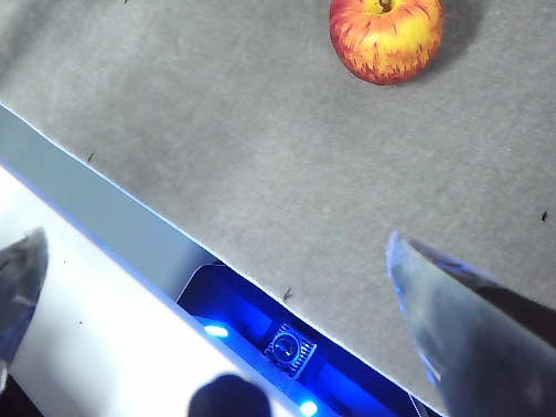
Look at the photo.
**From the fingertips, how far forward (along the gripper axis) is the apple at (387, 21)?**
18.9 cm

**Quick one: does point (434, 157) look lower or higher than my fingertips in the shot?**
Higher

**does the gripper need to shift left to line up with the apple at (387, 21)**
Nope

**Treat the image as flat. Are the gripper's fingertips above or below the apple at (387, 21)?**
Below

